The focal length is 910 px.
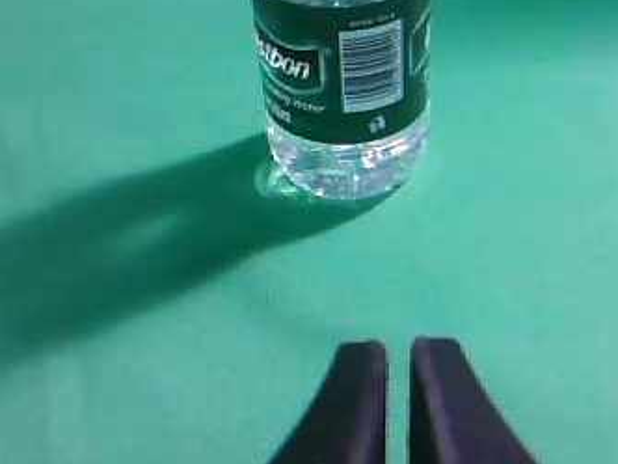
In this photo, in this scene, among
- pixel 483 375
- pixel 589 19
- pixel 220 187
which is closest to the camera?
pixel 483 375

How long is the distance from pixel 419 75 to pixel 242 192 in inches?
3.27

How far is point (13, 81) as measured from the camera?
41.3 centimetres

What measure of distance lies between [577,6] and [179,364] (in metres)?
0.256

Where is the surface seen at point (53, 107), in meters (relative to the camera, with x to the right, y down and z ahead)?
(-0.108, -0.053, 0.396)

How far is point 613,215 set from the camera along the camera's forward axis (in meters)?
0.316

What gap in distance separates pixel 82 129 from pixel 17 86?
1.89 inches

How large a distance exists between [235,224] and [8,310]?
7.9 cm

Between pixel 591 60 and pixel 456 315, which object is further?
pixel 591 60

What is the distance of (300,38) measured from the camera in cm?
28.2

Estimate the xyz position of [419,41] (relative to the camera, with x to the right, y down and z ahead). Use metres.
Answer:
(0.036, -0.062, 0.295)

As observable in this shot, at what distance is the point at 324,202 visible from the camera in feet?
1.095

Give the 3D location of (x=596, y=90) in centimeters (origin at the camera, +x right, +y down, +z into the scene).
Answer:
(12.0, -5.9, 37.0)

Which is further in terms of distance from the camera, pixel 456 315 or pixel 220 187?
pixel 220 187

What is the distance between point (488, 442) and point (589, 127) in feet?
0.936

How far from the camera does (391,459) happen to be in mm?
104

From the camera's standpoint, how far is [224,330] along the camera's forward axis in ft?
0.978

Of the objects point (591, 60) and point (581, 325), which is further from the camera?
point (591, 60)

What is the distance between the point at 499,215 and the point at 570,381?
73 millimetres

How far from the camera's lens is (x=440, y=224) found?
1.055 ft

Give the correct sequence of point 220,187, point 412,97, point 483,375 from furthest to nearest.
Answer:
point 220,187 → point 412,97 → point 483,375

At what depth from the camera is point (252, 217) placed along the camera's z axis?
0.335 meters

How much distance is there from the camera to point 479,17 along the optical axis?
0.418m
